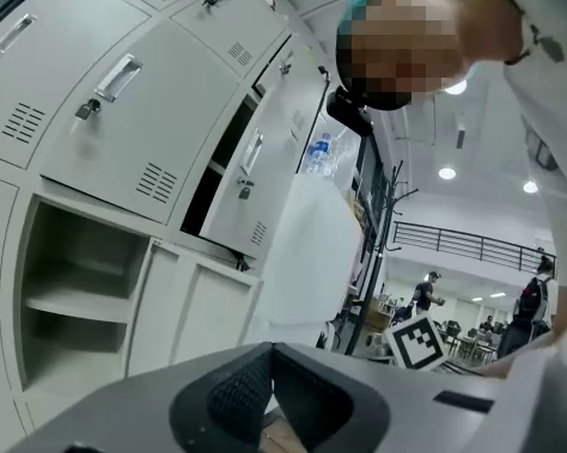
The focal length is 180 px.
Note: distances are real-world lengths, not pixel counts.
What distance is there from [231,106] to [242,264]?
0.42 m

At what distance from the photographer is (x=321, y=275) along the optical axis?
2.142 ft

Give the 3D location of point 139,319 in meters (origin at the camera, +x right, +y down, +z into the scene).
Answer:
(-0.299, 0.185, 0.275)

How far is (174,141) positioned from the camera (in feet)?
1.06

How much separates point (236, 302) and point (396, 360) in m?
0.21

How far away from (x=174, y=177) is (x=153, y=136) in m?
0.09

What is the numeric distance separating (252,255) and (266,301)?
5.97 inches

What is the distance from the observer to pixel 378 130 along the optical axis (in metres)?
4.12

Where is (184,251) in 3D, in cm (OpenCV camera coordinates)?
(-16.6, 3.9, 27.7)

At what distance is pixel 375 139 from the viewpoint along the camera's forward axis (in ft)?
14.51

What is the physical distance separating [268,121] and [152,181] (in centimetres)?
30.1

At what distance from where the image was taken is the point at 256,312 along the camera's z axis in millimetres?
509

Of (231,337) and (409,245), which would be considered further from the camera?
(409,245)

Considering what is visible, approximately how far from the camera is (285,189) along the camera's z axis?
23.89 inches

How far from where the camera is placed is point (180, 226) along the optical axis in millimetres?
355

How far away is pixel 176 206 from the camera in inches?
13.61

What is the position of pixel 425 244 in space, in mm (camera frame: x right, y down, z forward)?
(4289, 394, 4803)

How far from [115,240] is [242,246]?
1.735ft

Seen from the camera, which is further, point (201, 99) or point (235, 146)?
point (235, 146)

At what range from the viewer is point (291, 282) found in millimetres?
529

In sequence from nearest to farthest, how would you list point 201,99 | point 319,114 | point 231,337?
point 231,337 → point 201,99 → point 319,114

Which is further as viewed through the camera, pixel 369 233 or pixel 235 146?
pixel 369 233

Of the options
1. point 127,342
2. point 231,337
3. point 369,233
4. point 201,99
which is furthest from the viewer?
point 369,233
